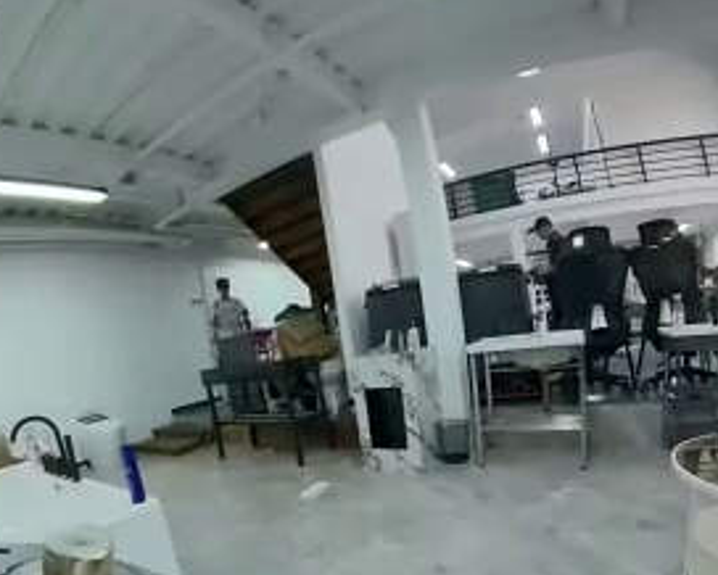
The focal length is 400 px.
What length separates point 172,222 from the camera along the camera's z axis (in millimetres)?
4911

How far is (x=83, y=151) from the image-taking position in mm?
2935

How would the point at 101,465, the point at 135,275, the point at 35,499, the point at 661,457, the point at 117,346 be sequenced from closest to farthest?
the point at 35,499 < the point at 661,457 < the point at 101,465 < the point at 117,346 < the point at 135,275

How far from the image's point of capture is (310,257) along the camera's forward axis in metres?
5.109

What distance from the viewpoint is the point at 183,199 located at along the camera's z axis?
4.426 metres

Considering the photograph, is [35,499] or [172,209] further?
[172,209]

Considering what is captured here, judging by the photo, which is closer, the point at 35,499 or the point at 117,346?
the point at 35,499

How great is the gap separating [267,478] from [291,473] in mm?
202

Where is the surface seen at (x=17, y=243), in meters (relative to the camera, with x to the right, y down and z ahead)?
(-3.656, -0.690, 3.530)

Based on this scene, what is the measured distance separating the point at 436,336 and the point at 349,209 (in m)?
1.652

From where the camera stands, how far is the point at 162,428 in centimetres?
457.5

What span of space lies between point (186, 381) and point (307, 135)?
358.8 cm

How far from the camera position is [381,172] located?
4780mm

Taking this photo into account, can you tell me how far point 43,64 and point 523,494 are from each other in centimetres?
403.1

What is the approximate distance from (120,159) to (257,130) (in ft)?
4.239

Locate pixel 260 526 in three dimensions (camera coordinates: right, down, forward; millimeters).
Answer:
(-584, 1430, 2059)

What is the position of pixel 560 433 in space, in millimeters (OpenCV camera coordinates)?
(1713, 1132, 3029)

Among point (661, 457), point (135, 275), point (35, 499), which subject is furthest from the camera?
point (135, 275)

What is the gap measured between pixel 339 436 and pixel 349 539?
176.0 centimetres

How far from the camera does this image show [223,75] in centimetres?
288.2

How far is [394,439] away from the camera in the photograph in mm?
2655

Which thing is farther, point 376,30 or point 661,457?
point 376,30

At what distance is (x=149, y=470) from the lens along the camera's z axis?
3.385 m
